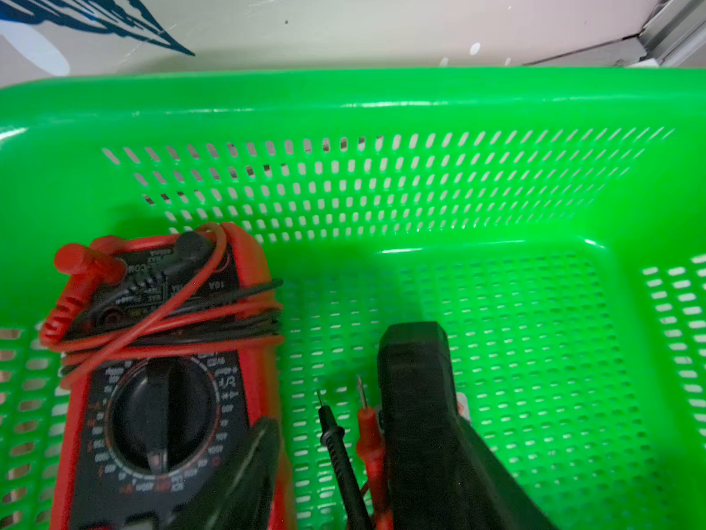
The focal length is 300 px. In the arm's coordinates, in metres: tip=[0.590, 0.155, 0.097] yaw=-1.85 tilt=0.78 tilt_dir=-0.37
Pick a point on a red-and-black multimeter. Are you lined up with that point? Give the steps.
Red-and-black multimeter: at (166, 409)
Where the gripper would land if lowered straight down: (348, 402)
Offset right in the image ~ -0.069 m
Offset up in the image ~ 0.004 m
Image right, in the arm's axes = (cos(yaw), sin(yaw)) = (cos(-1.85), sin(-1.85)) = (-0.276, -0.961)
Image up, in the arm's axes = (-sin(yaw), cos(yaw)) = (0.961, -0.276)
Move = offset right * image right + offset up * image up = -0.069 * (-0.276, -0.961) + 0.004 * (0.961, -0.276) = (0.023, 0.065) m
New position = tip + move = (0.590, 0.155) + (0.023, 0.065) = (0.613, 0.220) m
Distance to move = sqrt(0.023**2 + 0.065**2) = 0.069 m
Lined up (within 0.02 m)? 0.069 >= 0.02, so no
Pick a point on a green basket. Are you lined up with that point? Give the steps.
Green basket: at (556, 211)
Where the gripper would land if lowered straight down: (348, 402)
Offset right in the image ~ 0.128 m
Offset up in the image ~ 0.105 m
Image right, in the arm's axes = (cos(yaw), sin(yaw)) = (cos(-1.85), sin(-1.85)) = (-0.276, -0.961)
Image up, in the arm's axes = (-sin(yaw), cos(yaw)) = (0.961, -0.276)
Move = offset right * image right + offset up * image up = 0.128 * (-0.276, -0.961) + 0.105 * (0.961, -0.276) = (0.066, -0.152) m
New position = tip + move = (0.590, 0.155) + (0.066, -0.152) = (0.656, 0.003) m
Distance to move = sqrt(0.066**2 + (-0.152)**2) = 0.166 m
Lined up (within 0.02 m)? 0.166 >= 0.02, so no
